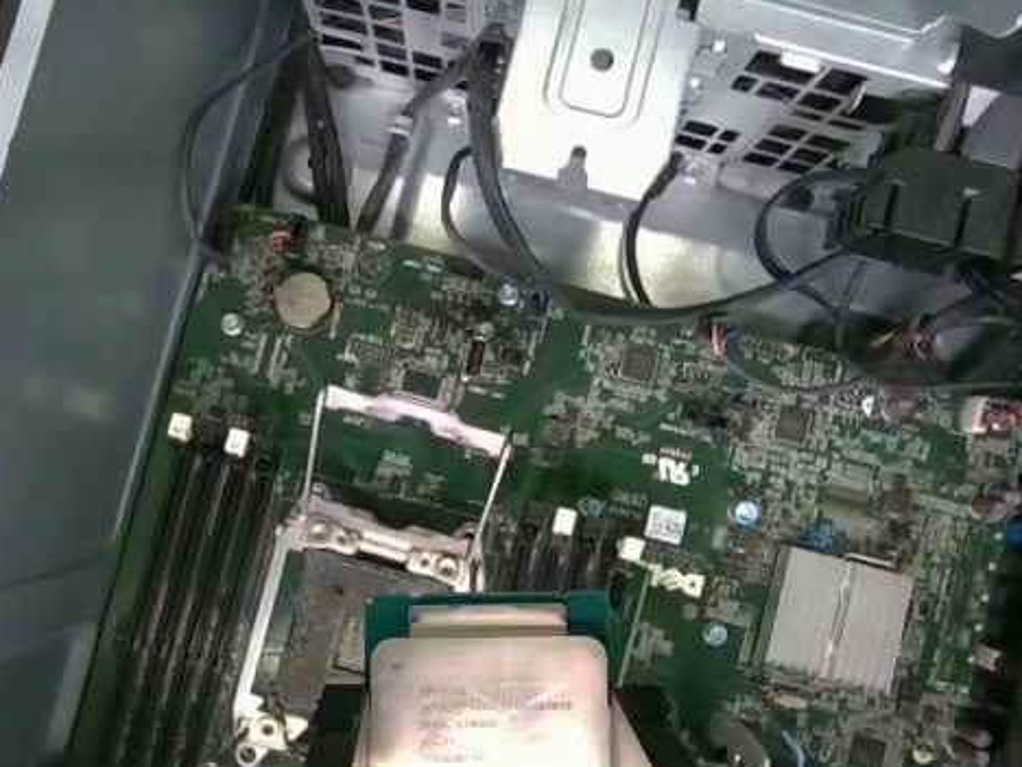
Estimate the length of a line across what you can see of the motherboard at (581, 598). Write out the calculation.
Physical size ≈ 30.2 cm
Endpoints: (139, 492), (969, 692)
Size in pixels = √((969 − 139)² + (692 − 492)²) = 854 px
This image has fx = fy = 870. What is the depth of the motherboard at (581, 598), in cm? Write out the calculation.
Depth = focal length × physical size ÷ size in pixels = 870 × 30.2 ÷ 854 = 30.8 cm
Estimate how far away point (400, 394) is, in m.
0.310
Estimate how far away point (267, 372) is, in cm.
31.4
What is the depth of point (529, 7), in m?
0.237
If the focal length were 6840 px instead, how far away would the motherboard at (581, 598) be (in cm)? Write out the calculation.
Depth = focal length × physical size ÷ size in pixels = 6840 × 30.2 ÷ 854 = 241.9 cm
